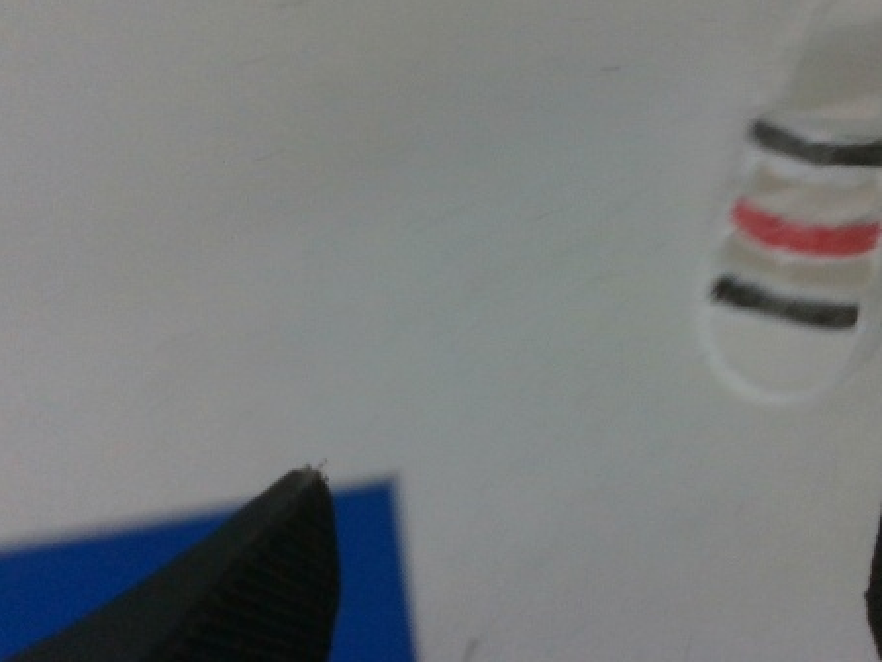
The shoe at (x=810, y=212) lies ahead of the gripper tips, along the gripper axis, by 14.4 cm.
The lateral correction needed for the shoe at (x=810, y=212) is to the right.
